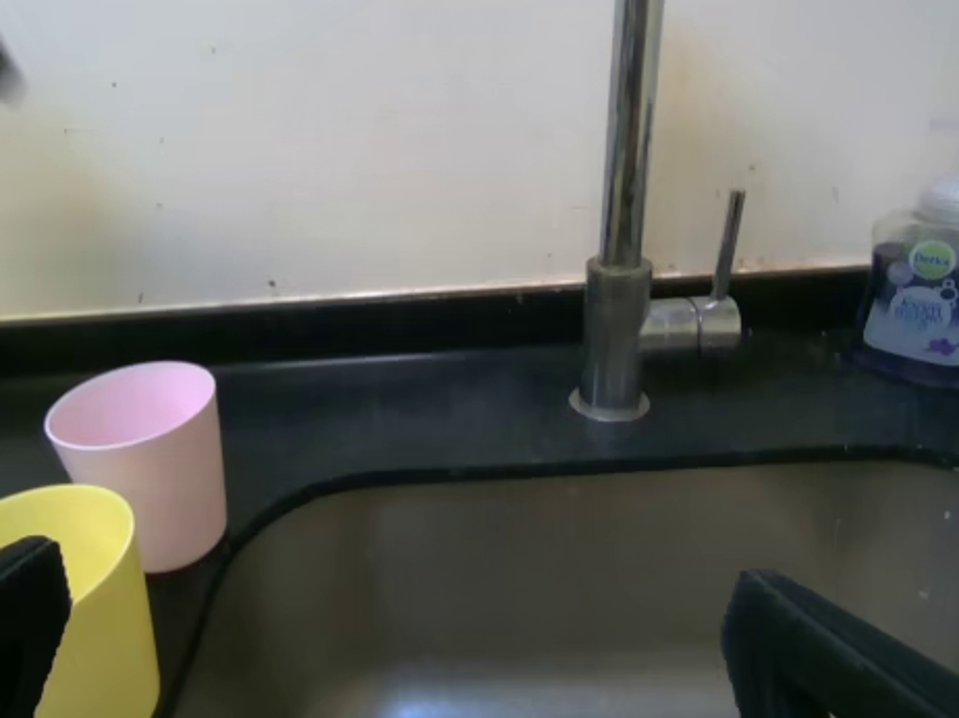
Query: Would at least one of these be false in the camera view: 'the pink cup located at (140, 480) is right of the gripper', 'the gripper is left of the pink cup located at (140, 480)'?
Result: yes
Query: Suppose a light puff of air blows the pink cup located at (140, 480) slightly toward the camera's left. Do the pink cup located at (140, 480) and the soap bottle located at (951, 262) end up closer together or further apart?
Result: further apart
Query: Suppose I rotate this shot 90° counterclockwise to make it portrait. Will the soap bottle located at (951, 262) sit higher or lower in the frame than the faucet located at (627, 200)?
Result: higher
Query: If the faucet located at (627, 200) slid straight away from the gripper, which way would it move across this image, left or right?
Result: right
